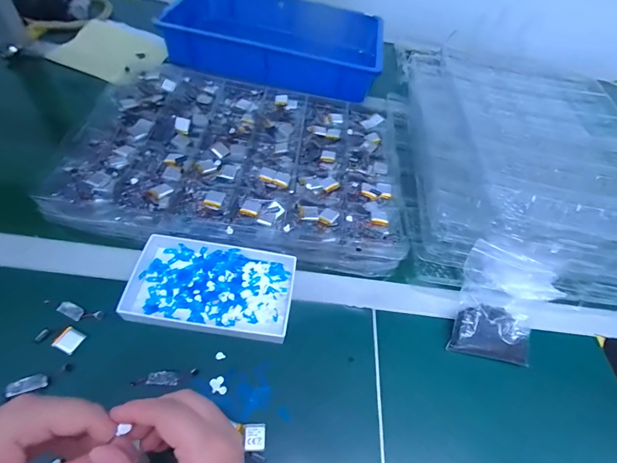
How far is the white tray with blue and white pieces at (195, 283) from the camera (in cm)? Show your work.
Edges: (131, 276), (291, 300)
Physical span ≈ 18.7 cm
Apparent span = √((291 − 131)² + (300 − 276)²) = 162 px
Focal length ≈ 330 px
Distance = focal length × physical span / apparent span = 330 × 18.7 / 162 = 38.1 cm
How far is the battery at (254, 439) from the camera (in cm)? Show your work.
Edges: (254, 423), (254, 451)
Physical span ≈ 2.6 cm
Apparent span = 451 − 423 = 28 px
Distance = focal length × physical span / apparent span = 330 × 2.6 / 28 = 30.6 cm
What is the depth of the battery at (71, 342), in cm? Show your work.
Edges: (76, 329), (59, 350)
Physical span ≈ 2.7 cm
Apparent span = √((76 − 59)² + (350 − 329)²) = 27 px
Distance = focal length × physical span / apparent span = 330 × 2.7 / 27 = 33.0 cm
